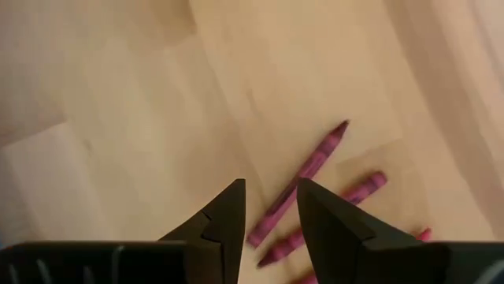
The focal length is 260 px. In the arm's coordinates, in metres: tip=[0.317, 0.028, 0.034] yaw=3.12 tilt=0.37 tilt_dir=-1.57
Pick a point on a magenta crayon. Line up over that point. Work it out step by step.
Magenta crayon: at (329, 143)
Spot straight below the gripper: (268, 175)
Gap right in the image ≈ 0.036 m
Gap up in the image ≈ 0.019 m
Image right, in the arm's axes = (cos(yaw), sin(yaw)) = (cos(3.12), sin(3.12)) = (-1.000, 0.022)
Image up, in the arm's axes = (-sin(yaw), cos(yaw)) = (-0.022, -1.000)
Move = gap right * image right + gap up * image up = 0.036 * (-1.000, 0.022) + 0.019 * (-0.022, -1.000) = (-0.036, -0.018) m
Goal = tip + move = (0.317, 0.028) + (-0.036, -0.018) = (0.281, 0.010) m
Length of the move = sqrt((-0.036)^2 + (-0.018)^2) = 0.040 m
Lined up before the move (within 0.02 m)? 0.040 >= 0.02, so no
